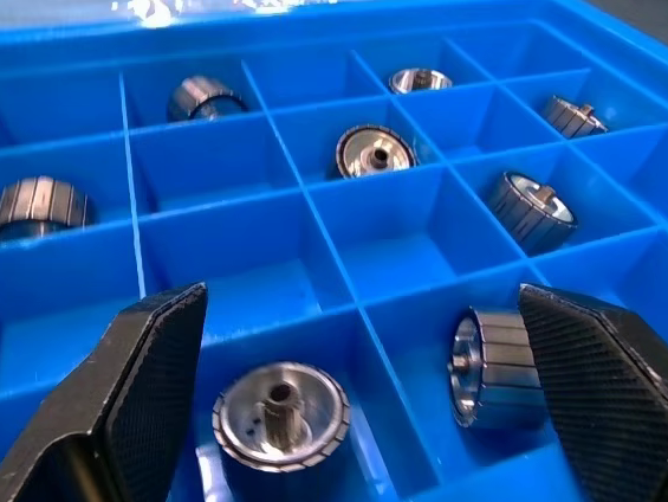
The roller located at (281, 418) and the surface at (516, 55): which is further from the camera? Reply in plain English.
Between the roller located at (281, 418) and the surface at (516, 55), the object deeper in the scene is the surface at (516, 55).
